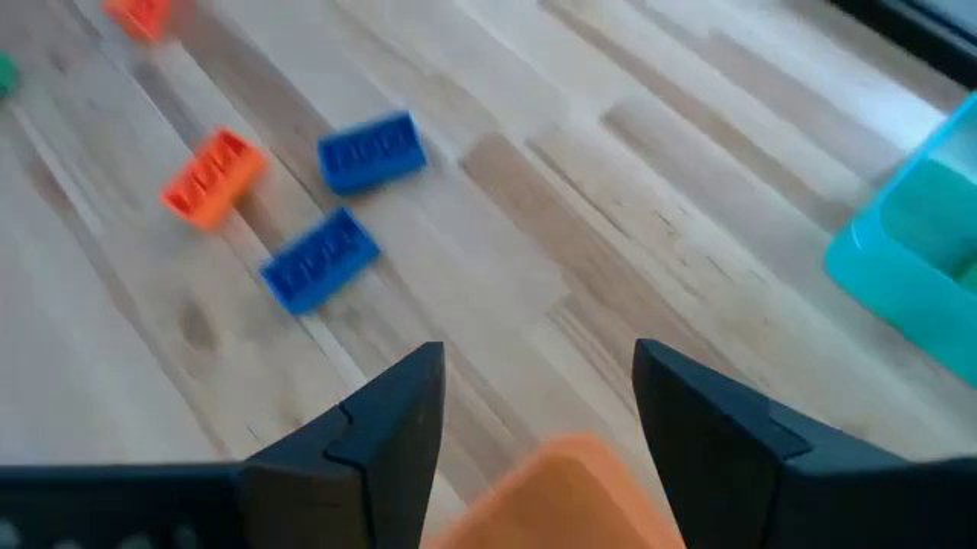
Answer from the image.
[request] In the camera image, with column numbers increasing leftward, does the small studded orange plastic brick at (x=205, y=189) have a smaller or larger column number than the gripper?
[reply] larger
[request] Which side edge of the frame is the block at (x=321, y=261) farthest from: right or left?
[reply] right
